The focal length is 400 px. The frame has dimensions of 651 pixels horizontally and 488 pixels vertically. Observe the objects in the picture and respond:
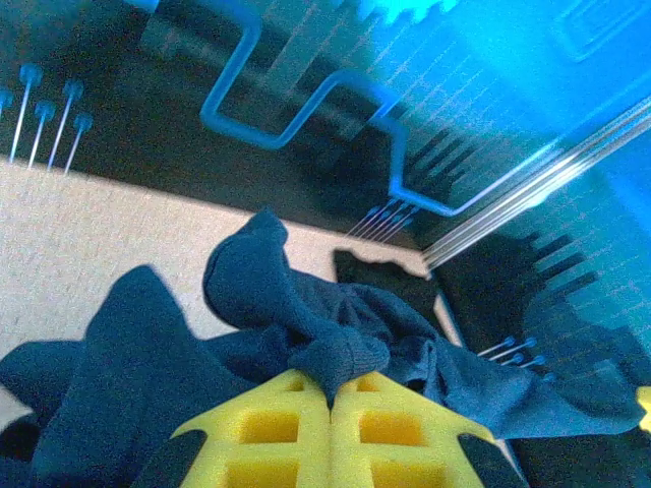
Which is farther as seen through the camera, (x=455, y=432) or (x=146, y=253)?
(x=146, y=253)

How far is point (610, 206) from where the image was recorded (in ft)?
2.409

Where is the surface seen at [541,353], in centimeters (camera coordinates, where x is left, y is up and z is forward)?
(-43.2, -22.0, 78.5)

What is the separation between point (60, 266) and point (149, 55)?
0.813 ft

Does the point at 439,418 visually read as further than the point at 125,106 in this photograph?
No

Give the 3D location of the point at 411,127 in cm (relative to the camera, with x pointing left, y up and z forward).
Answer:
(-13.3, 17.9, 61.1)

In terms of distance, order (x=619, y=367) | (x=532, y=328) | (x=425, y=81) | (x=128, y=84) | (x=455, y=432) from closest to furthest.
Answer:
1. (x=455, y=432)
2. (x=128, y=84)
3. (x=425, y=81)
4. (x=619, y=367)
5. (x=532, y=328)

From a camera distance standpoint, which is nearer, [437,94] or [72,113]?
[72,113]

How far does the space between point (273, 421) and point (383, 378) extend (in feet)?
0.081

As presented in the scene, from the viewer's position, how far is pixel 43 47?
0.376 metres

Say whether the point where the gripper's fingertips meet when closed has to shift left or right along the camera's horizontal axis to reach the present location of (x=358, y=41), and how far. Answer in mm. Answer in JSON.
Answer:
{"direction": "right", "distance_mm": 38}

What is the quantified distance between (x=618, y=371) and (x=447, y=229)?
16.56 inches

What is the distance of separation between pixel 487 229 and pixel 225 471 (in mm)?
923

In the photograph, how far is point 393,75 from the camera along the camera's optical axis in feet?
1.701

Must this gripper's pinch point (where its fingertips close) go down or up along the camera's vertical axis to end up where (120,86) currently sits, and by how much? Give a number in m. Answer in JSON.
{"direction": "up", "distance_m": 0.206}

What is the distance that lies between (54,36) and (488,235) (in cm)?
84.0

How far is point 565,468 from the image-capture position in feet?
2.366

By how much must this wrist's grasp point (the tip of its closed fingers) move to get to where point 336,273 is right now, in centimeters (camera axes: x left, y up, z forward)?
(-1.9, -2.2, 64.0)

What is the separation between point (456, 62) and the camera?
52.7cm

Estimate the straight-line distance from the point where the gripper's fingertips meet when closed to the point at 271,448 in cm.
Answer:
3.6

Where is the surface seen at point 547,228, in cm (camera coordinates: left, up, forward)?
(-45.8, 3.1, 81.0)

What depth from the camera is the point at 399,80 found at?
52.8 cm

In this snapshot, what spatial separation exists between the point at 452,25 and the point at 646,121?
0.471 metres

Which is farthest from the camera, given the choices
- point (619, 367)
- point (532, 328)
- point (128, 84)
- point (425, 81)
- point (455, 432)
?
point (532, 328)

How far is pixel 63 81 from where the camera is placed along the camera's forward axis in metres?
0.407

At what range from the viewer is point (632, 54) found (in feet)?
1.975

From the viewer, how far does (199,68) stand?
43.8cm
